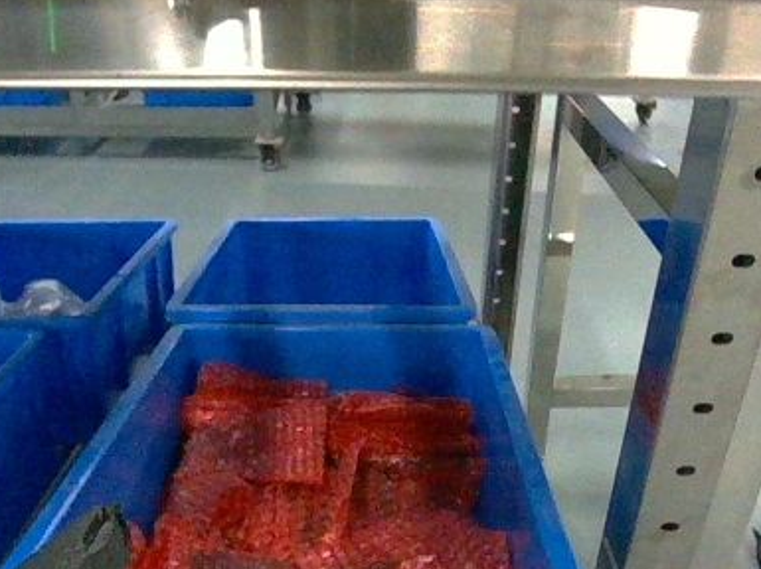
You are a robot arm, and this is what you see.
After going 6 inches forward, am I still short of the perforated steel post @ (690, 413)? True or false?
True.

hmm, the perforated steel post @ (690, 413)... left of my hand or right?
Right.

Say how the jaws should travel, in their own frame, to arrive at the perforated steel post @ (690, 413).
Right 7.2 inches / down 8.2 inches / forward 12.7 inches.

